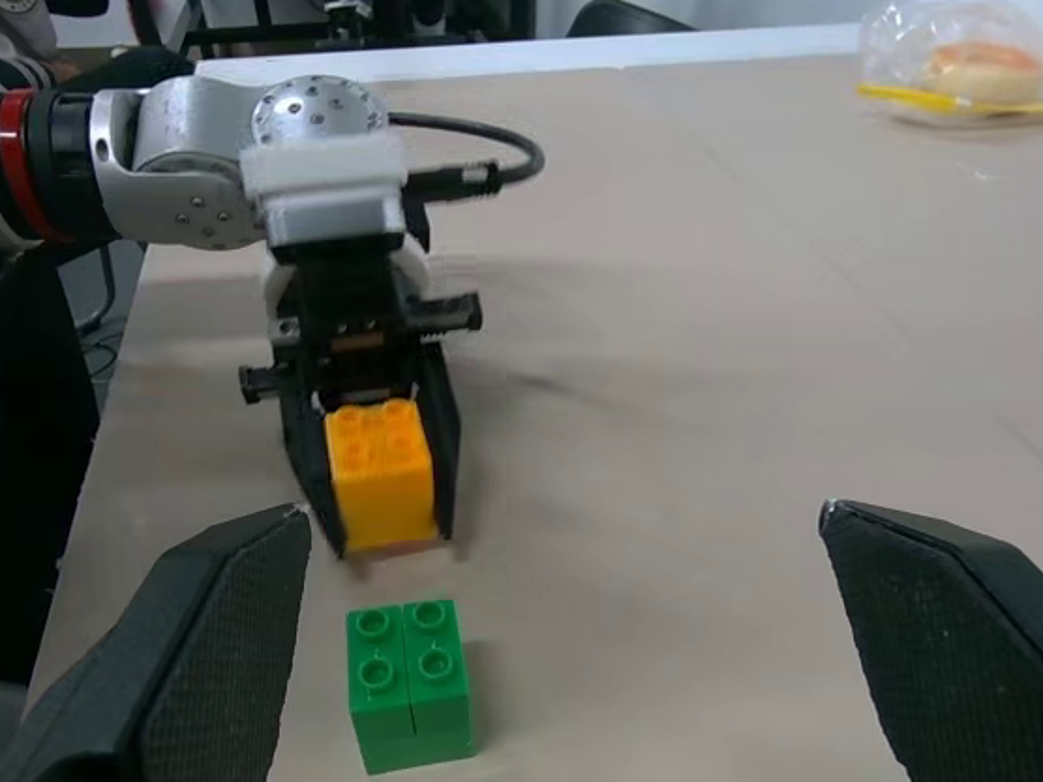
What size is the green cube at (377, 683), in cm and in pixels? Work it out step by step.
Physical span: about 3.2 cm
Opposite edges: (370, 611), (383, 739)
Span in pixels = sqrt((383 - 370)^2 + (739 - 611)^2) = 129 px
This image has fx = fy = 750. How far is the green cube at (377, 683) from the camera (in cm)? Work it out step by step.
Depth = focal length * physical span / span in pixels = 750 * 3.2 / 129 = 18.6 cm
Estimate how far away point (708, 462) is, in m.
0.290
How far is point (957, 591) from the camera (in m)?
0.073
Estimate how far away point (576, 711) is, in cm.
21.3
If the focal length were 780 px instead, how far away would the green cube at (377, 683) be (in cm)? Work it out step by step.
Depth = focal length * physical span / span in pixels = 780 * 3.2 / 129 = 19.3 cm
